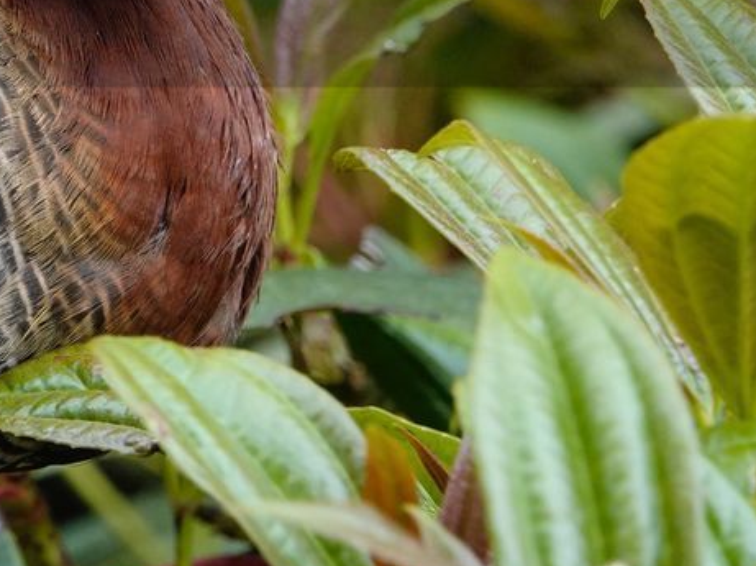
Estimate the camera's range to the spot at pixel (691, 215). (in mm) 440 mm
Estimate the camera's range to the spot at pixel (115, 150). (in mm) 539 mm
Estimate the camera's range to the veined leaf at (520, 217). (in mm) 473 mm
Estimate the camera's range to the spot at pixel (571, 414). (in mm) 400 mm
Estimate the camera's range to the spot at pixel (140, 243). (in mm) 538 mm
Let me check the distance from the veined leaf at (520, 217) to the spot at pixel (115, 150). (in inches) 3.4 in
